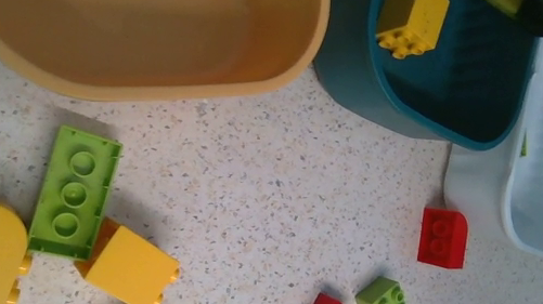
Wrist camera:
Horizontal direction for moving the yellow brick at pixel x=127, y=265 to the small green brick at pixel x=382, y=300? (left/right) Answer: Right
Which way does the small green brick at pixel x=382, y=300 need to move relative to the camera to reach the yellow brick at pixel x=127, y=265, farther or closer? Answer: Closer
Is the yellow brick at pixel x=127, y=265 narrower than 8.9 cm or not? Answer: Yep
